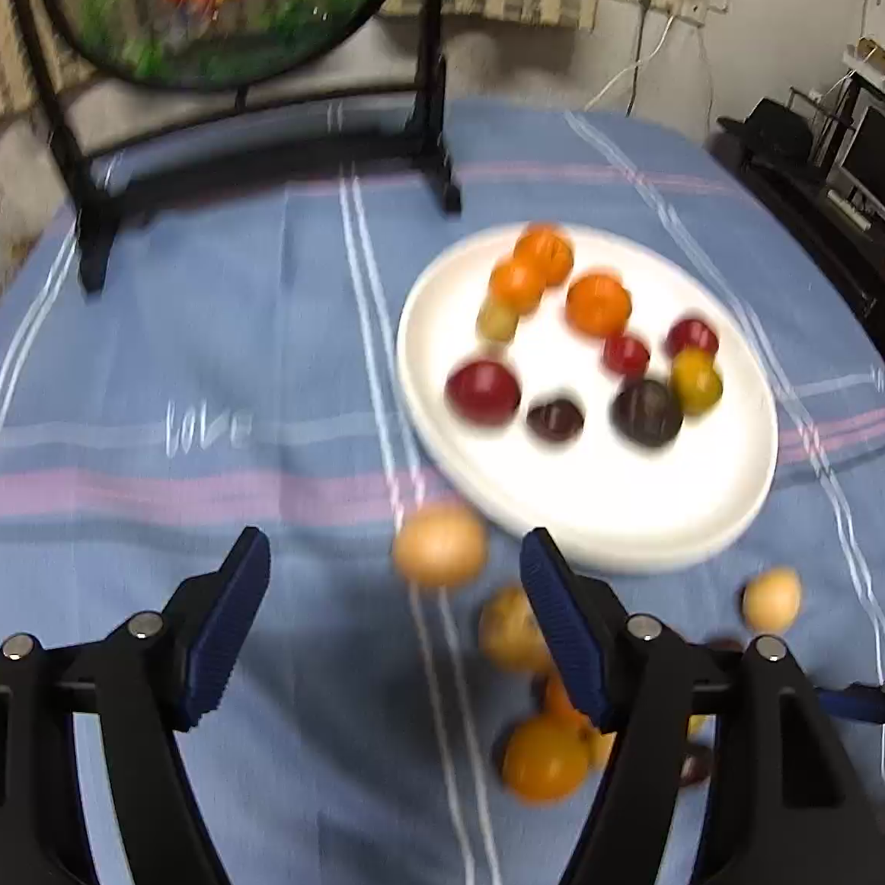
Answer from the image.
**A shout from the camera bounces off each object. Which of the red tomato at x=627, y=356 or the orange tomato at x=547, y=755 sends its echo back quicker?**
the orange tomato

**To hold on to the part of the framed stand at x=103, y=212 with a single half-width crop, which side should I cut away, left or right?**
right

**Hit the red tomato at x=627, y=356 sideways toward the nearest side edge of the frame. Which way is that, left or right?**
right

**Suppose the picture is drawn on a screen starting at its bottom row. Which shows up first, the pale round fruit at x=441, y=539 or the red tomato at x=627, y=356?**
the pale round fruit

